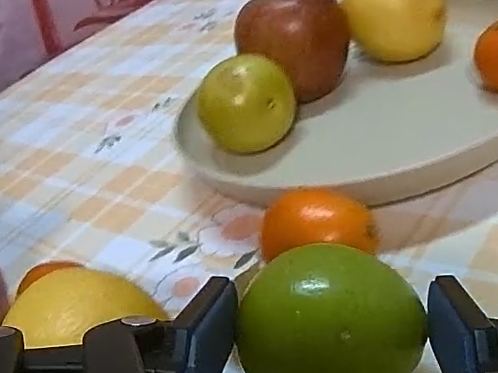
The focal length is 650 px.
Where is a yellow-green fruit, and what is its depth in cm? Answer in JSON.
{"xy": [246, 103], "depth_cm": 29.7}
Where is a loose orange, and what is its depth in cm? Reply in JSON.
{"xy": [316, 219], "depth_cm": 21.1}
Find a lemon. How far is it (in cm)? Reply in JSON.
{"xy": [392, 10], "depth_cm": 33.9}
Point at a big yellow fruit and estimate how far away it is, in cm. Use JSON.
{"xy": [76, 305], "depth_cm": 16.4}
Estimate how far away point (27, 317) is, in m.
0.165
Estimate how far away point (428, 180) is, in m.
0.237
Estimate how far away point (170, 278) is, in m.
0.254
